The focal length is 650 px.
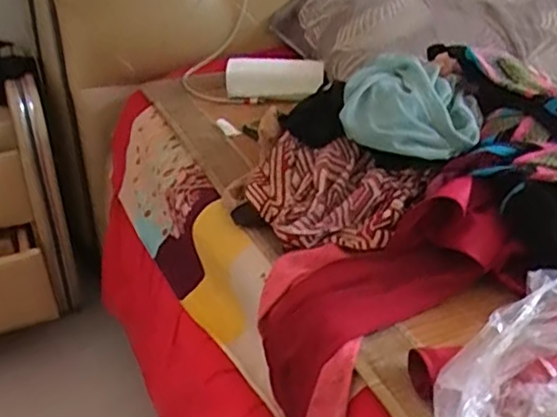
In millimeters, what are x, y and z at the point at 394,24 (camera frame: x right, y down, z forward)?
(176, -279, 976)

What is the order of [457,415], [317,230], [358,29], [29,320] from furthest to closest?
[29,320] → [358,29] → [317,230] → [457,415]

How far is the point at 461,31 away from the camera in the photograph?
98.7 cm

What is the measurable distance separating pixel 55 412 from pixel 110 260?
0.299 m

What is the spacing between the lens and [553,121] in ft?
2.102

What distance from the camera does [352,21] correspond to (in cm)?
99.0

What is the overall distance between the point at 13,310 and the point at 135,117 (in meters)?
0.383

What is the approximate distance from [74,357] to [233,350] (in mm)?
549

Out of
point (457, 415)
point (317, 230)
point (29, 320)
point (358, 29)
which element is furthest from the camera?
point (29, 320)

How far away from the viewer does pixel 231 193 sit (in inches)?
29.44

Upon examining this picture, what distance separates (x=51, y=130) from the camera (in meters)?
1.088

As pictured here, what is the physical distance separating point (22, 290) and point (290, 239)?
0.600 meters

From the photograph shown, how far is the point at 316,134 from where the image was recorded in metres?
0.686

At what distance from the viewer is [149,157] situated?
981 millimetres

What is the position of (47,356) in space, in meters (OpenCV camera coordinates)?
(-0.409, 0.262, 1.149)

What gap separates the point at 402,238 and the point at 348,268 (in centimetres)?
5.7

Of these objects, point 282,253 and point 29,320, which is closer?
point 282,253

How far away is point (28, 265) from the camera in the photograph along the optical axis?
1.013 meters

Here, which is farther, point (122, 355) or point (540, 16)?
point (122, 355)

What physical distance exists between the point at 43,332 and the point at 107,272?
14.9 cm

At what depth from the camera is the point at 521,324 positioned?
1.430 feet

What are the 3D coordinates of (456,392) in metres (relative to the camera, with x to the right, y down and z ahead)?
(0.117, 0.120, 0.427)

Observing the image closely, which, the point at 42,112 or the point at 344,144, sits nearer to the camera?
the point at 344,144
